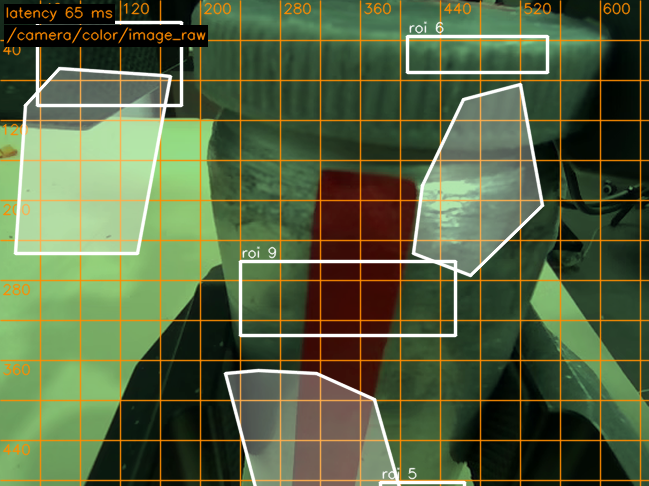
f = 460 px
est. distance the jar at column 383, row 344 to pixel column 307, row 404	0.6 in
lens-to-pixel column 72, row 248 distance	12.8 in
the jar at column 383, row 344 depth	2.2 in
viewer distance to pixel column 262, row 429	2.7 in
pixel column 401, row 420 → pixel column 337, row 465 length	0.5 in
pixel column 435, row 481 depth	2.8 in
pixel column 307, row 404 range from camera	2.4 in
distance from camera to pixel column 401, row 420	2.4 in
